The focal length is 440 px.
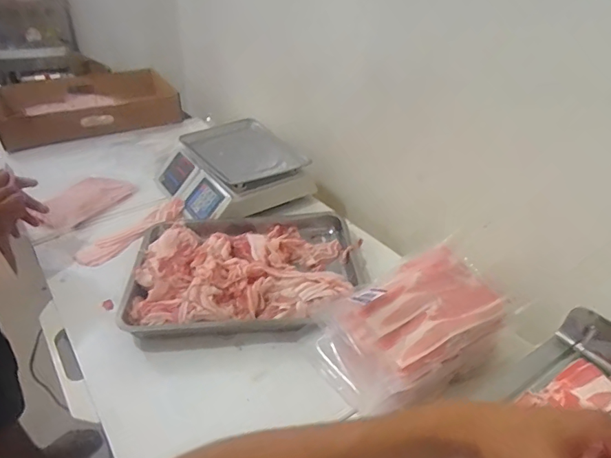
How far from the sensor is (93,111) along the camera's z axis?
60.07 inches

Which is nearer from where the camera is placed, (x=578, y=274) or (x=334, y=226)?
(x=578, y=274)

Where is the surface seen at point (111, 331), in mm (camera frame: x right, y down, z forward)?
(-335, 177, 768)

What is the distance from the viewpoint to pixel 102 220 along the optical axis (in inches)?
43.30

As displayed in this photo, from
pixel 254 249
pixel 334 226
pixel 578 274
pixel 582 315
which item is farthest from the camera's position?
pixel 334 226

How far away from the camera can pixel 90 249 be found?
1.005 metres

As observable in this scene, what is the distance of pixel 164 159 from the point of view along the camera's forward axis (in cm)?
124.1

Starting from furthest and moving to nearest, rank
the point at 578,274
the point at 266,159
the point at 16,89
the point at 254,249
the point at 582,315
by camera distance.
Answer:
the point at 16,89
the point at 266,159
the point at 254,249
the point at 578,274
the point at 582,315

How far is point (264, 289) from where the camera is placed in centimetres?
81.2

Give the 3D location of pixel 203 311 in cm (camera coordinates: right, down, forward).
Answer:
(-17.8, 14.3, 77.3)

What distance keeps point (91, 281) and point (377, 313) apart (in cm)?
63.0

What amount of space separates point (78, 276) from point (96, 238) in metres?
0.120

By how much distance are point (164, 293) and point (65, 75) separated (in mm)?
2021

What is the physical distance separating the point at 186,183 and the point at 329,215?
0.383 meters

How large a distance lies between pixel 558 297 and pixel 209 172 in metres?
0.851

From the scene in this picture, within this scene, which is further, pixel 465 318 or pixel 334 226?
pixel 334 226

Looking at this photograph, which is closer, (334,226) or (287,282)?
(287,282)

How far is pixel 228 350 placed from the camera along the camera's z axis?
0.760 metres

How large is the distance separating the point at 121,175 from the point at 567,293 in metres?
1.126

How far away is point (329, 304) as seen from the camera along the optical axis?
78.0 centimetres

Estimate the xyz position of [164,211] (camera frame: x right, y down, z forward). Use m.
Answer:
(-0.358, -0.044, 1.125)

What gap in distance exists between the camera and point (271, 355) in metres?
0.743

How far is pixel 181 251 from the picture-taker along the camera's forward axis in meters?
0.863
